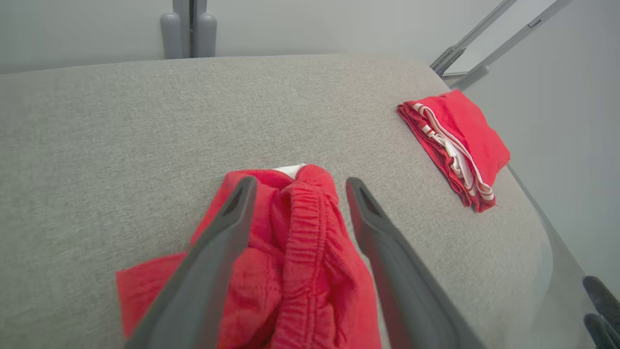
**Question:** Distance from the surface at <342, 49> to the surface at <67, 312>?
**Answer:** Straight line: 79.8 centimeters.

**Question:** Distance from the surface at <282, 107> to the surface at <188, 100>?
**Answer:** Straight line: 10.1 centimeters.

**Question:** Distance from the surface at <518, 291> to the surface at <195, 202>?
**Answer:** Straight line: 41.2 centimeters.

